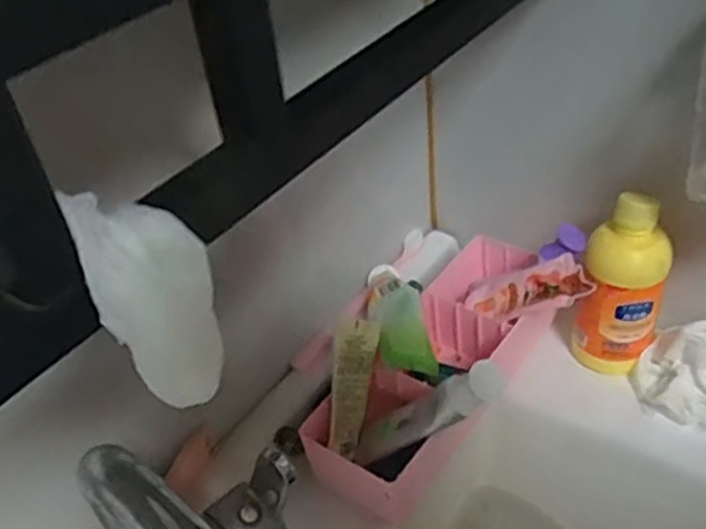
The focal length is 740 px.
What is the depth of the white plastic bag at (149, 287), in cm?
23.8
